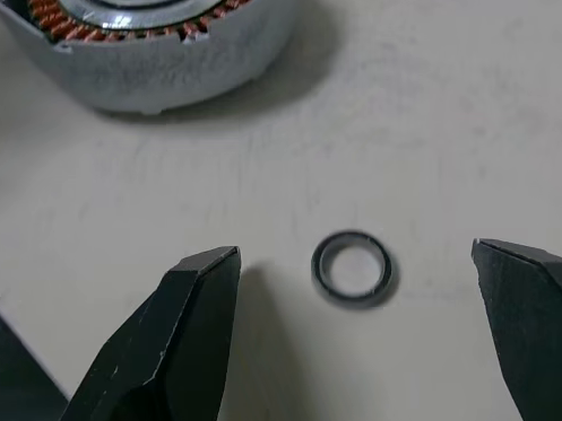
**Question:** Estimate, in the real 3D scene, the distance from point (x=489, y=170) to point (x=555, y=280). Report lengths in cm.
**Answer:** Somewhere around 5.9 centimeters.

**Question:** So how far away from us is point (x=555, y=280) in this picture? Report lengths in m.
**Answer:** Approximately 0.071 meters.

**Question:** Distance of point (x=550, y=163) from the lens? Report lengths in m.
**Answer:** Depth: 0.124 meters.

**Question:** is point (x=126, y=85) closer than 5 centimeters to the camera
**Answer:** Nope.

